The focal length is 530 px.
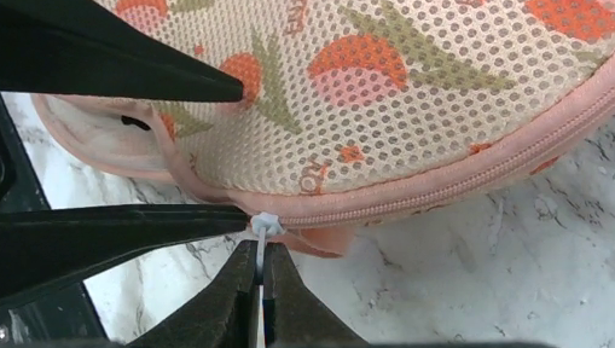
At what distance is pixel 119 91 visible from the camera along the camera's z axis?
0.14 meters

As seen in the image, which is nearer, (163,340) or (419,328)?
(163,340)

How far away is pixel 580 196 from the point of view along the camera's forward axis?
0.588ft

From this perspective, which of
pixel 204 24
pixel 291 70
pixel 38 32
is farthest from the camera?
pixel 204 24

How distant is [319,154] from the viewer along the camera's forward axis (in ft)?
0.47

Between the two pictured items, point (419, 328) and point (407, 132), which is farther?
point (419, 328)

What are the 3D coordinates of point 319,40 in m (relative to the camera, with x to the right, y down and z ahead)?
(0.003, -0.038, 0.152)

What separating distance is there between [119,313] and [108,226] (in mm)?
187

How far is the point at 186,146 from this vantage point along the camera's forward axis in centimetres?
16.1

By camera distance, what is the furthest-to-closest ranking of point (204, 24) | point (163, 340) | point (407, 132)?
point (204, 24)
point (407, 132)
point (163, 340)

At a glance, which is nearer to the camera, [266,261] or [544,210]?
[266,261]

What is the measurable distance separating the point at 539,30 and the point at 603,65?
1.6 centimetres

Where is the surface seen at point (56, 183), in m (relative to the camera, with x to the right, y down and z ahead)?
(-0.161, 0.006, 0.327)

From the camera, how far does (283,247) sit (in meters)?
0.14

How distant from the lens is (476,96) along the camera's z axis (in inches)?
5.09

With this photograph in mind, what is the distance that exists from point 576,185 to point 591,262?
0.085ft

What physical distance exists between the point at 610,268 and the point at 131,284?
225 mm

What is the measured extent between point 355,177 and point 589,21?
6.5 centimetres

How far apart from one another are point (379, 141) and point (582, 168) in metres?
0.09

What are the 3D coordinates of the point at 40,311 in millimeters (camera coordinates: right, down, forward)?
(-167, 86, 318)

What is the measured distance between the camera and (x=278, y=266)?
11.9 centimetres

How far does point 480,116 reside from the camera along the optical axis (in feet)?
0.42

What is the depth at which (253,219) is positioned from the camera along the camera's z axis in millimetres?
145
